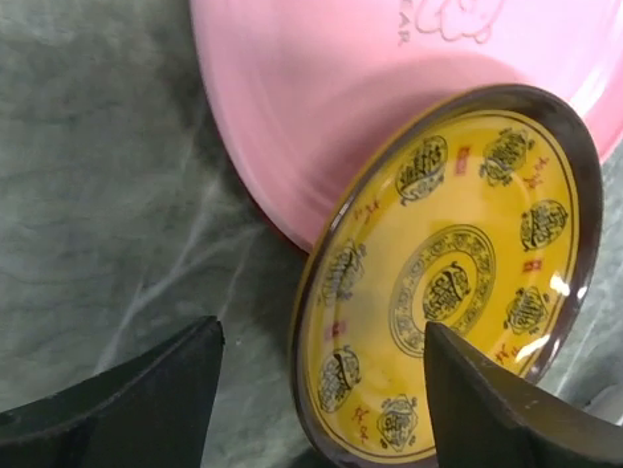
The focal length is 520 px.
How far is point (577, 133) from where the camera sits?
0.186m

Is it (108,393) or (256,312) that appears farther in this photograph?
(256,312)

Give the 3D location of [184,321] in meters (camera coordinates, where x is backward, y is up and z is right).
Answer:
(-0.171, -0.029, -0.041)

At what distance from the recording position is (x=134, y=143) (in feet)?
0.488

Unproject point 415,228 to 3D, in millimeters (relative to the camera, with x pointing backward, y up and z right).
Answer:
(-176, 2, 36)

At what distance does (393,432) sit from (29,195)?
0.149m

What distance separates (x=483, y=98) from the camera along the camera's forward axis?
0.516 ft

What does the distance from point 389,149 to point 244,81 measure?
4.2cm

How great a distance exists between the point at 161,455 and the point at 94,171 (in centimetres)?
8.0

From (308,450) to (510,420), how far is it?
0.159 m

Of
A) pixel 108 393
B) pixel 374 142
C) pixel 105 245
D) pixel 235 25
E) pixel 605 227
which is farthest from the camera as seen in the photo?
pixel 605 227

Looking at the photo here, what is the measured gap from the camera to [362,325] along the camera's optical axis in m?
0.176

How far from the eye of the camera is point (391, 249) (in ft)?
0.566

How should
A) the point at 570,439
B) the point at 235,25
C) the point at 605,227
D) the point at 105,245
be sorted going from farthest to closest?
the point at 605,227 > the point at 105,245 > the point at 235,25 > the point at 570,439

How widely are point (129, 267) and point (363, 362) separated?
0.085 meters

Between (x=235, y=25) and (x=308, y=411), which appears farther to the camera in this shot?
(x=308, y=411)

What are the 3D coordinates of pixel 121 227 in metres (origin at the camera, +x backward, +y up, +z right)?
(-0.153, 0.002, -0.054)

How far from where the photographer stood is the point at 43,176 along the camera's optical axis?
0.139 meters

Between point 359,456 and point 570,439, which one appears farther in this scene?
point 359,456

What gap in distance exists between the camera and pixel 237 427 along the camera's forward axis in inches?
7.60

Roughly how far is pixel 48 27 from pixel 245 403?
13.4cm

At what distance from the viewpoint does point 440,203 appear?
179 millimetres

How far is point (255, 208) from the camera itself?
0.175m
